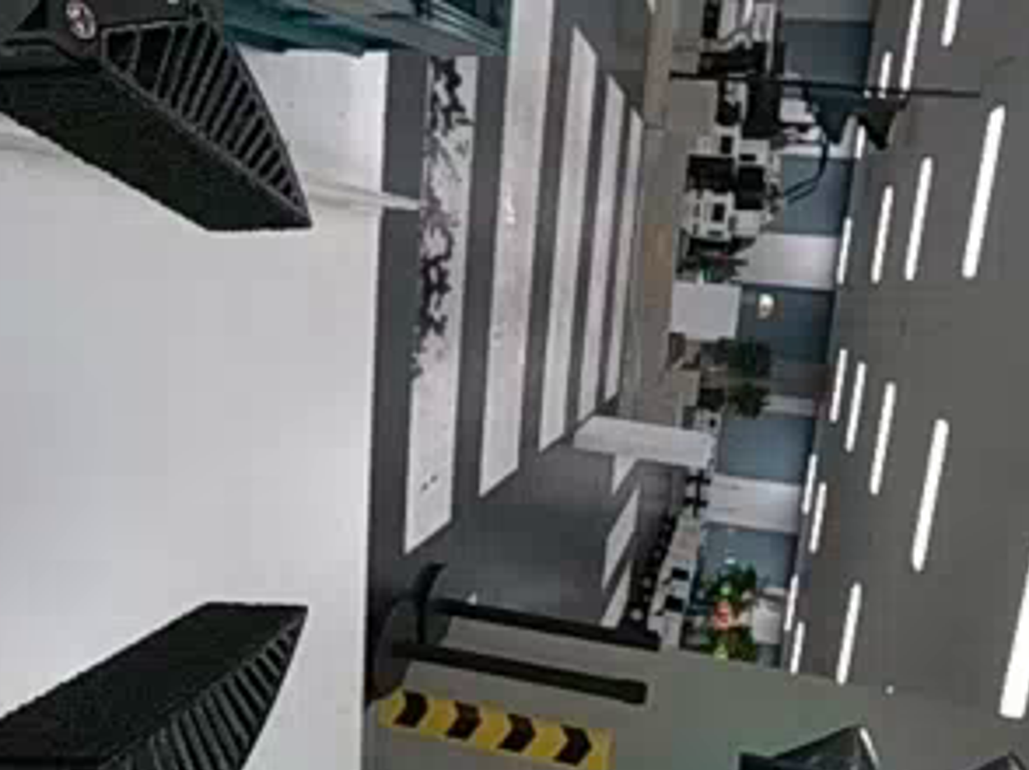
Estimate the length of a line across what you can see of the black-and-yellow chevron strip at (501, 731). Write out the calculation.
Actual size ≈ 77.4 cm
Opposite edges: (383, 705), (609, 756)
Size in pixels = √((609 − 383)² + (756 − 705)²) = 232 px
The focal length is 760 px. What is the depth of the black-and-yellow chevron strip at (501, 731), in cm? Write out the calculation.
Distance from the camera = focal length × actual size / size in pixels = 760 × 77.4 / 232 = 253.6 cm
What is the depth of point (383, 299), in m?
2.25
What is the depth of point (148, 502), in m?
0.44
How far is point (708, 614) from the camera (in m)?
10.71
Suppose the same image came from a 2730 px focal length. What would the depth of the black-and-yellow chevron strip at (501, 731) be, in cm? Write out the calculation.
Distance from the camera = focal length × actual size / size in pixels = 2730 × 77.4 / 232 = 910.8 cm
